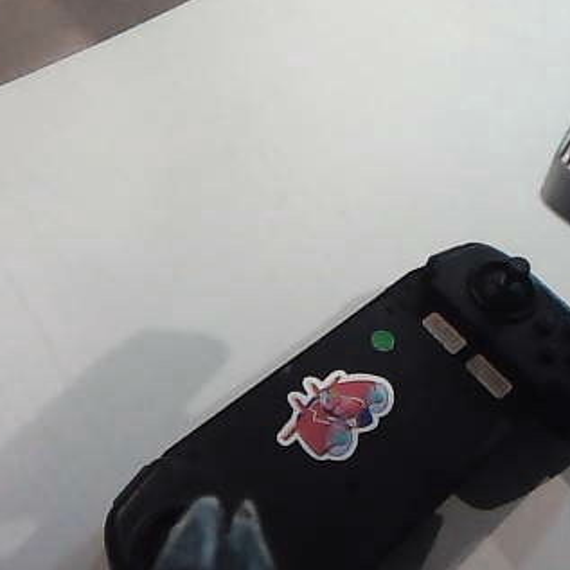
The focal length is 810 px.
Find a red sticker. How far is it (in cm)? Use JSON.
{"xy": [342, 407], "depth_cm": 32.3}
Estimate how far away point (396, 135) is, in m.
0.441
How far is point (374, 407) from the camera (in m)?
0.325
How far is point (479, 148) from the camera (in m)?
0.450
